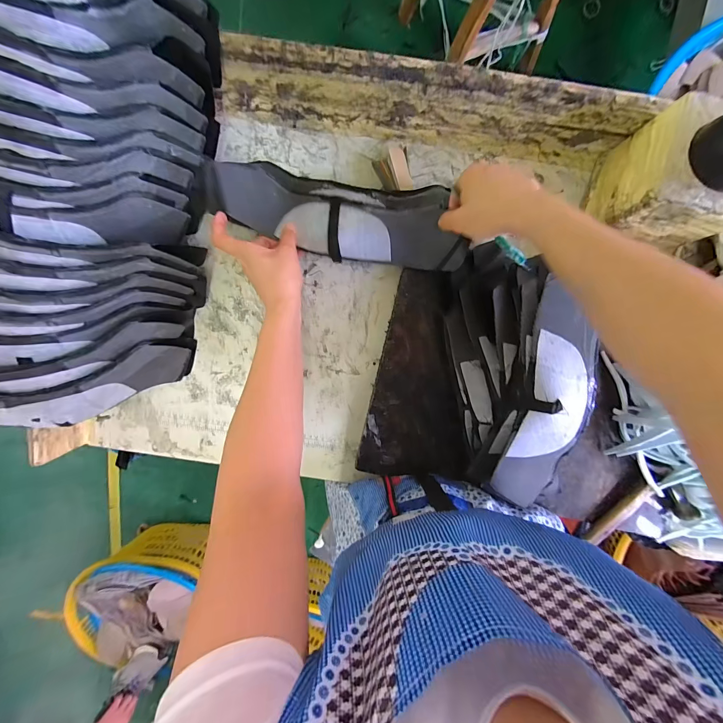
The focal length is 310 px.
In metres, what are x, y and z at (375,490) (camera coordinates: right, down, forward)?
(0.020, 0.187, 0.446)

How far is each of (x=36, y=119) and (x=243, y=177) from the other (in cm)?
19.9

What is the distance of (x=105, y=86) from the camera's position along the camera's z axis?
329 millimetres

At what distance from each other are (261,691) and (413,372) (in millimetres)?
358

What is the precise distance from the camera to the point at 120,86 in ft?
1.088

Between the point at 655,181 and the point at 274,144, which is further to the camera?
the point at 274,144

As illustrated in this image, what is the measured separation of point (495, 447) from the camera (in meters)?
0.377

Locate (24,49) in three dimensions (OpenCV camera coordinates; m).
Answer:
(-0.330, -0.306, 0.301)

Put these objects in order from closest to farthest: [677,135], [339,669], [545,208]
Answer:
[339,669] → [545,208] → [677,135]

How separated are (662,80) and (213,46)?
3.640 feet

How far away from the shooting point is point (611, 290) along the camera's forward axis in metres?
0.240

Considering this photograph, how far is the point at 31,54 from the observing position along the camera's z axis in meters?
0.303

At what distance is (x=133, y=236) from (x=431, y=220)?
37.7cm

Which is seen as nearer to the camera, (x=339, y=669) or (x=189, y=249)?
(x=339, y=669)

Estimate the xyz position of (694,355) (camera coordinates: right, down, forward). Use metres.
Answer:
(0.217, -0.004, 0.200)

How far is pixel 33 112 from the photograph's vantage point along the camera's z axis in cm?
31.4

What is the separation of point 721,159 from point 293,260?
0.441m

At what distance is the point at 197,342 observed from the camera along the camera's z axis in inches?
18.50

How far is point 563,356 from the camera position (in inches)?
12.98

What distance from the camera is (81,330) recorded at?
381 millimetres

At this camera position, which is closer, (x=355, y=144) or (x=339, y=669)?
(x=339, y=669)

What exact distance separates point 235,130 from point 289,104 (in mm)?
80

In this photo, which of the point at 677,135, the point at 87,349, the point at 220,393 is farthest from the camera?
the point at 220,393
